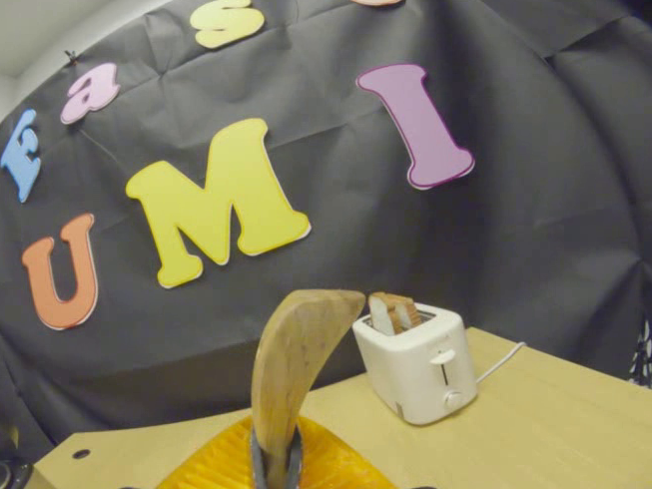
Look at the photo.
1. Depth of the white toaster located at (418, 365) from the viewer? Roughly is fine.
From the lens, the white toaster located at (418, 365) is about 39 cm away.
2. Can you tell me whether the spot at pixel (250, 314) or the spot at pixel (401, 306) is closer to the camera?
The spot at pixel (250, 314) and the spot at pixel (401, 306) differ in depth, and the closer of them is the spot at pixel (401, 306).
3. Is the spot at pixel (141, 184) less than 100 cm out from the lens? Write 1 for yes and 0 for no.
1
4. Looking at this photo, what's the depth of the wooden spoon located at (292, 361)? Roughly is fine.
Measured from the camera, the wooden spoon located at (292, 361) is 10 cm away.
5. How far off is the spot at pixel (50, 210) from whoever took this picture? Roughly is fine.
The distance between the camera and the spot at pixel (50, 210) comes out to 70 cm.
